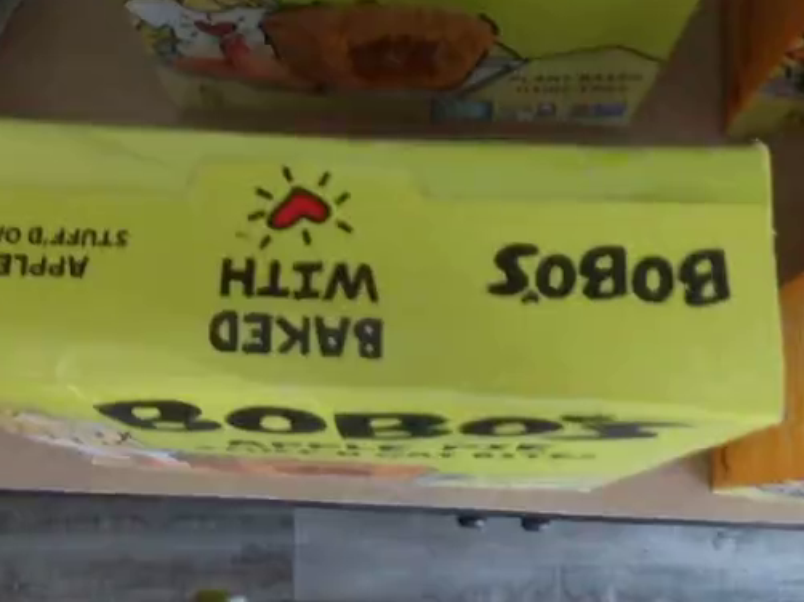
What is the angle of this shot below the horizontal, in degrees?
80°.
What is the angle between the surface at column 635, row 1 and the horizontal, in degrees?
85°.
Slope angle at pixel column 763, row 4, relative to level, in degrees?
90°.
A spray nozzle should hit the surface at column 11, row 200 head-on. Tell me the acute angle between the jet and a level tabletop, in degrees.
87°.
